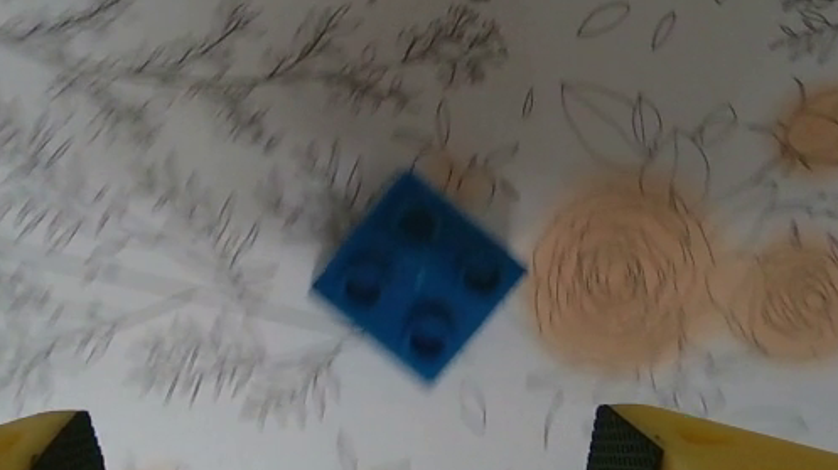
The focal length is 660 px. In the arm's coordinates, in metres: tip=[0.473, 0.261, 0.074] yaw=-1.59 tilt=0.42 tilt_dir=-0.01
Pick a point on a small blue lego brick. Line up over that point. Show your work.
Small blue lego brick: pixel (417, 273)
Where the gripper would land: (345, 340)
Gap right in the image ≈ 0.015 m
Gap up in the image ≈ 0.018 m
Image right, in the arm's axes = (cos(yaw), sin(yaw)) = (cos(-1.59), sin(-1.59)) = (-0.019, -1.000)
Image up, in the arm's axes = (-sin(yaw), cos(yaw)) = (1.000, -0.019)
Move = gap right · image right + gap up · image up = 0.015 · (-0.019, -1.000) + 0.018 · (1.000, -0.019) = (0.018, -0.015) m
New position = tip + move = (0.473, 0.261) + (0.018, -0.015) = (0.491, 0.246) m
Distance to move = √(0.018² + (-0.015)²) = 0.023 m
Lined up to begin with (within 0.02 m)? 0.023 ≥ 0.02, so no
